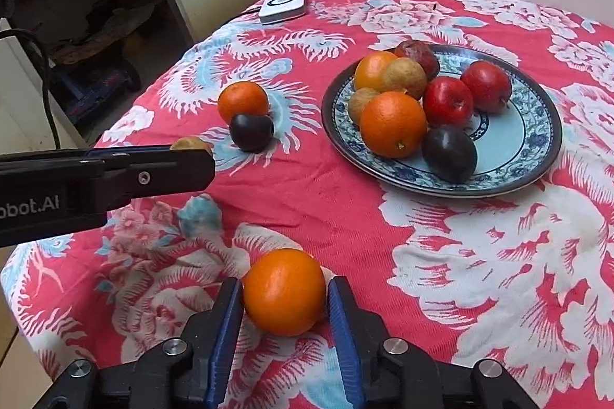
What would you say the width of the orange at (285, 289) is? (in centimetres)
3.0 cm
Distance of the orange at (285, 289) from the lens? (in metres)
0.108 m
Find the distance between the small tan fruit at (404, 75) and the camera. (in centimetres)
14.8 cm
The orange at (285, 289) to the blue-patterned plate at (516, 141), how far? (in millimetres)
151 mm
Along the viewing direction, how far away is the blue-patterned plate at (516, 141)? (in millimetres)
146 mm
